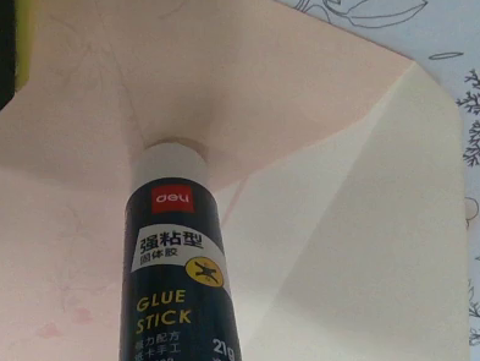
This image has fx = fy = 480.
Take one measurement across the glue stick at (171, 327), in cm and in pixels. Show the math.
Real size ≈ 2.1 cm
Edge pixels: (121, 327), (235, 327)
Size in pixels = 235 - 121 = 114 px
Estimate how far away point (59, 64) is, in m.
0.13
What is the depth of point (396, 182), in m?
0.15
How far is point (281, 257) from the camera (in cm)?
16.2
